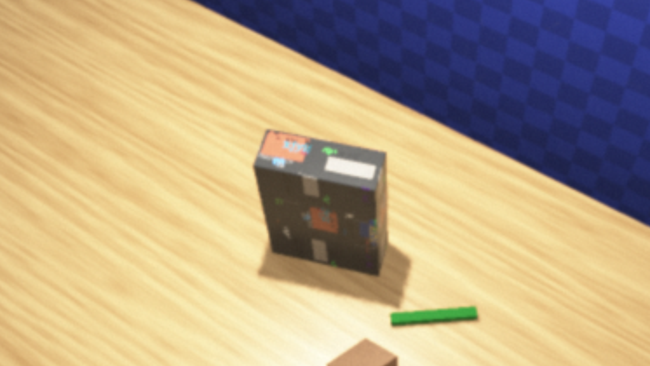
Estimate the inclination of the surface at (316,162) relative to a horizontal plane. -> 0 deg
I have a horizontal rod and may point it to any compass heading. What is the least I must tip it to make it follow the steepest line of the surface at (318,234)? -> 90 deg
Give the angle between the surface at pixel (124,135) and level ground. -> 0 deg
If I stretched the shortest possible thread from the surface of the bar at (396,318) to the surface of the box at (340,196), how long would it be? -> 0.05 m
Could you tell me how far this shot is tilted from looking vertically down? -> 32 deg
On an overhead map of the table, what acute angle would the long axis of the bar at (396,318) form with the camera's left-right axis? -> 4 deg
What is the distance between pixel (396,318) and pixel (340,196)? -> 0.17 m
